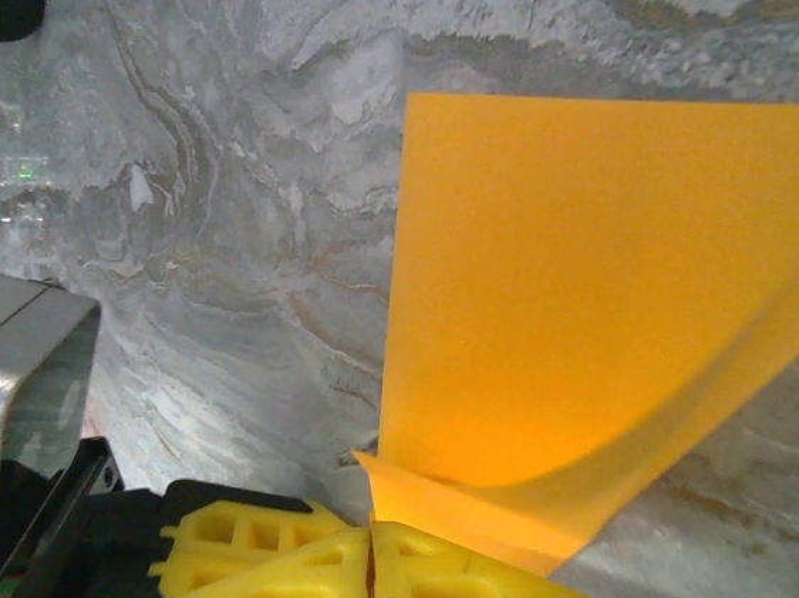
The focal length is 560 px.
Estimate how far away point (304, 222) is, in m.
0.150
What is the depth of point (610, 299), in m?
0.093
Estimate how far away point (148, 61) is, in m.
0.200
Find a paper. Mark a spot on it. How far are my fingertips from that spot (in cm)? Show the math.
Where the fingertips would meet: pixel (372, 551), depth ≈ 9.3 cm
Paper: pixel (592, 284), depth ≈ 9.4 cm
Forward = object depth - fingertip depth = 9.4 - 9.3 = 0.1 cm
Right of the fingertips ≈ 3.8 cm
Down from the fingertips ≈ -4.5 cm
Straight-line distance = sqrt(forward^2 + right^2 + down^2) = sqrt(0.1^2 + 3.8^2 + (-4.5)^2) = 5.9 cm
